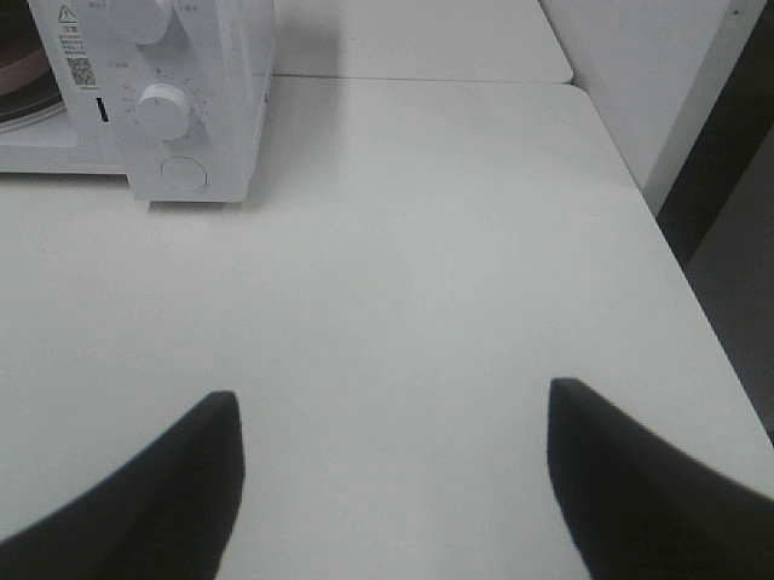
Prompt: The microwave seen at [140, 90] - up or down from the gripper's centerline in the wrist image?
Options: down | up
Response: up

Prompt: What's the depth to the round button seen at [184, 174]?
Options: 9.1 in | 19.3 in | 4.3 in
Response: 19.3 in

Prompt: How far forward until the jaws are level with the microwave seen at [140, 90]?
Options: 9.5 in | 4.5 in | 13.8 in | 6.5 in
Response: 13.8 in

Prompt: need to line the fingers up with the round button seen at [184, 174], which way, left or right?
Options: left | right
Response: left

Prompt: Does the end effector have to travel left to line up with the microwave seen at [140, 90]?
Options: No | Yes
Response: Yes

